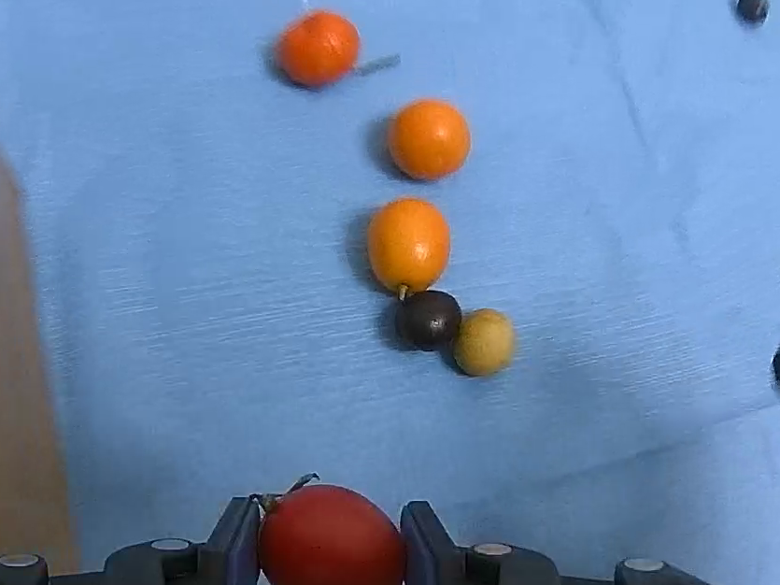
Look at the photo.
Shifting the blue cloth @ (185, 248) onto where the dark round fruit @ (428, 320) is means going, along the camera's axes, 4 inches to the right, 1 inch down and 1 inch back.
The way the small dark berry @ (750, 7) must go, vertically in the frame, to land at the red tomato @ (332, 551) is down.
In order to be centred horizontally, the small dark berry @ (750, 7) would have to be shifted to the left.
